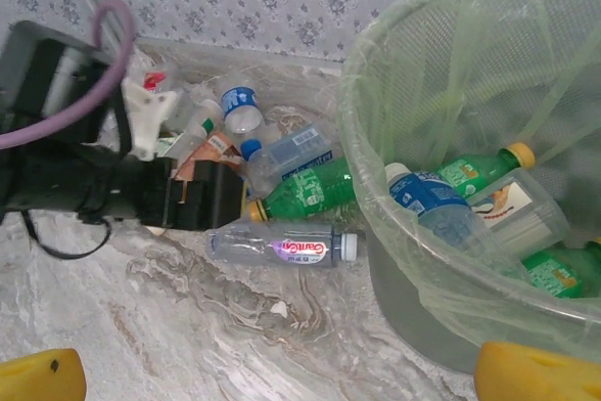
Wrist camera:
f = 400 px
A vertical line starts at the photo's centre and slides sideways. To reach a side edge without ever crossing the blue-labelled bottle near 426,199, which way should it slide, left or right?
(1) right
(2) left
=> (2)
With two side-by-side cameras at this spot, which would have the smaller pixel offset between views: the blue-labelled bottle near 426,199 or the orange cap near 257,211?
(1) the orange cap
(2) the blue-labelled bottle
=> (1)
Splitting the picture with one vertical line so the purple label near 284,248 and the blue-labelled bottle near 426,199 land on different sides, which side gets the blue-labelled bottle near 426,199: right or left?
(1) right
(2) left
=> (1)
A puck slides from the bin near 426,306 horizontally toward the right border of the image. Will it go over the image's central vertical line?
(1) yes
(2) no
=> (2)
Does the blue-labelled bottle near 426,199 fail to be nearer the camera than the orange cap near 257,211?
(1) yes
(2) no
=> (2)
